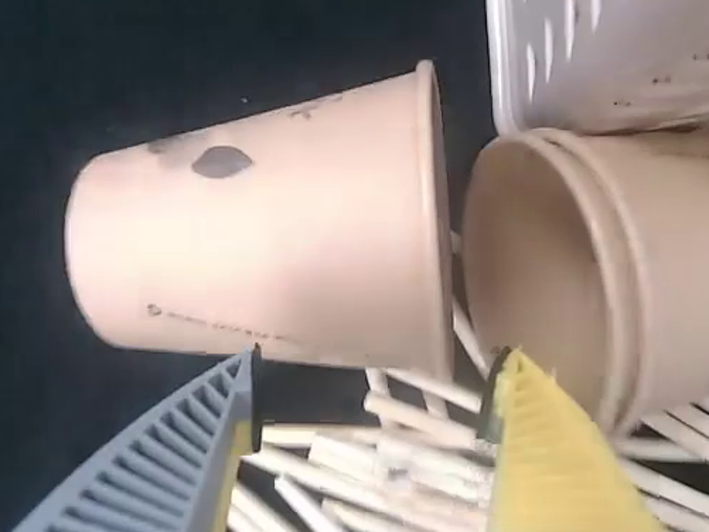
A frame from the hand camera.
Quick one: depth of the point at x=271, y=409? about 0.196 m
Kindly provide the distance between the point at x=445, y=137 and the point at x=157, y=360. about 0.112 m
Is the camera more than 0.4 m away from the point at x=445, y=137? no
